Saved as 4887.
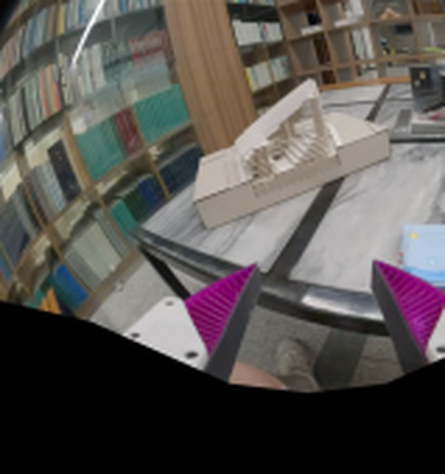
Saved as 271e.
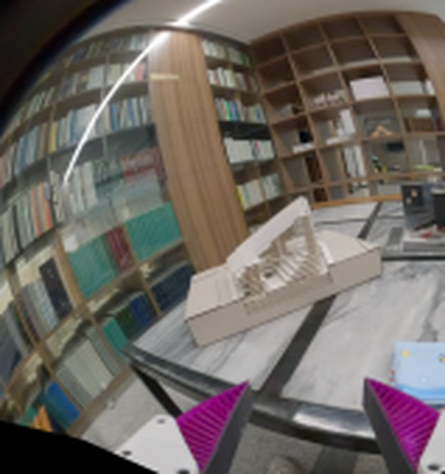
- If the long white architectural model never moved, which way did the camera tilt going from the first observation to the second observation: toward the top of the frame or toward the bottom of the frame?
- Toward the top of the frame
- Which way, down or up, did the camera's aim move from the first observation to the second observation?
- Up
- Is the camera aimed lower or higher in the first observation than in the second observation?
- Lower
